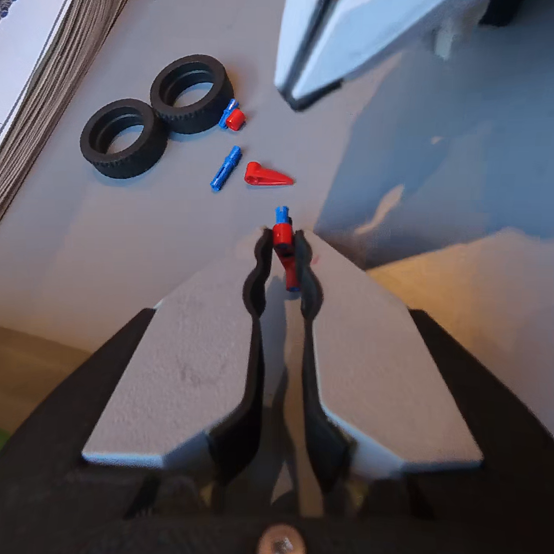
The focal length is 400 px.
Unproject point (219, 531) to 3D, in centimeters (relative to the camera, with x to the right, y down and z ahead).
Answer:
(-0.7, 3.2, 5.2)

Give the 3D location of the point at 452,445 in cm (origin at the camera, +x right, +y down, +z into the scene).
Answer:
(2.9, 2.8, 6.6)

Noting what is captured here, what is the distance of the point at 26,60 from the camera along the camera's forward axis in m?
0.232

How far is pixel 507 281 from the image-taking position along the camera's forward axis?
150 mm

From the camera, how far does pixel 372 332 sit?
88 mm

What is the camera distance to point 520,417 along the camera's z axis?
0.070 m

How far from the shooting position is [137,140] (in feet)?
0.660

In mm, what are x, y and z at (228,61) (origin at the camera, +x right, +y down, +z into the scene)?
(-26, -123, 227)

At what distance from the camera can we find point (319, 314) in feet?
0.308

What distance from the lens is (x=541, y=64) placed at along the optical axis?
0.588ft

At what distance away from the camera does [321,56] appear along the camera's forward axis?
10.4 centimetres

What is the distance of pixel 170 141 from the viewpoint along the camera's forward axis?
8.49 inches

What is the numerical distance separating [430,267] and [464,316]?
23 millimetres
